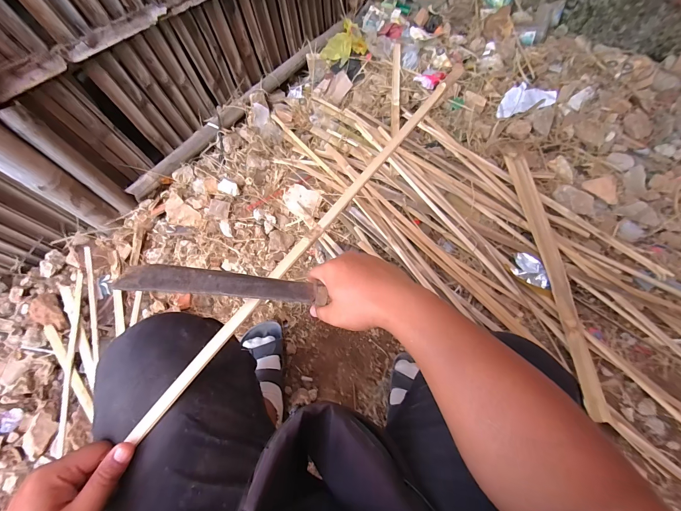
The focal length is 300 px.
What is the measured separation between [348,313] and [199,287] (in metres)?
0.165

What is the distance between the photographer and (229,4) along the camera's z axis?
808 millimetres

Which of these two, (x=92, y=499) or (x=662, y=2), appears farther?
(x=662, y=2)

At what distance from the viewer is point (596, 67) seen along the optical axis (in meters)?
0.981

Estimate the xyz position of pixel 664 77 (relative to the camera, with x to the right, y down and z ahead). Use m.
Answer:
(1.004, -0.552, 0.943)

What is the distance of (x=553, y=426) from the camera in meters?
0.231

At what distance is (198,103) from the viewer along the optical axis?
883 millimetres

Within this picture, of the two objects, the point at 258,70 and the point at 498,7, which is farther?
the point at 498,7

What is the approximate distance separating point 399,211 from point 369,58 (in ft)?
1.967

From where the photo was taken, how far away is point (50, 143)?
2.124 ft

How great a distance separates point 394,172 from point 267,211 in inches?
14.54

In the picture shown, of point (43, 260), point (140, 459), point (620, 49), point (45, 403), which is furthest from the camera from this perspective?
point (620, 49)

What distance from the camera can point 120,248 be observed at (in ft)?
2.621

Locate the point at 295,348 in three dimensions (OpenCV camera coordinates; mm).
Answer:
(-113, 232, 755)

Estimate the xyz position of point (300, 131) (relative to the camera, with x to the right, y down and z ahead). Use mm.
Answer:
(-131, -407, 996)

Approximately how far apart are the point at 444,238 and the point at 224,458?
0.678 metres

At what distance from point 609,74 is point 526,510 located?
1274mm

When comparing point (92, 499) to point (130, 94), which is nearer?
point (92, 499)

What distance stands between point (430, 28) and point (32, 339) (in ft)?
5.018

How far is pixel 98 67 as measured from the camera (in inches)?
26.15

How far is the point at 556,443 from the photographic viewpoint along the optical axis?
225mm

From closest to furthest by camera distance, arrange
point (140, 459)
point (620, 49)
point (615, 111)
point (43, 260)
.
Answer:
1. point (140, 459)
2. point (43, 260)
3. point (615, 111)
4. point (620, 49)

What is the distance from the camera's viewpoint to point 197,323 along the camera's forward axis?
37.3 cm
